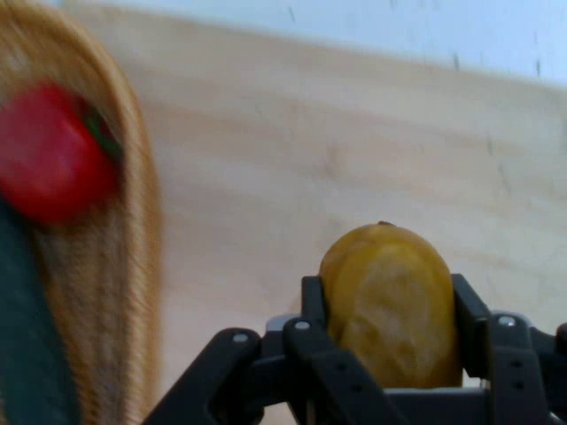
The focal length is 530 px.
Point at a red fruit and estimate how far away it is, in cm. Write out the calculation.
Pixel: (50, 150)
Edges: (60, 88), (60, 221)
Apparent size = 221 - 88 = 133 px
Real size ~ 8.1 cm
Distance = focal length * real size / apparent size = 530 * 8.1 / 133 = 32.3 cm
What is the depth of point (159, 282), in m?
0.343
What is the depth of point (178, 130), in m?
0.374
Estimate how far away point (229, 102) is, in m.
0.376
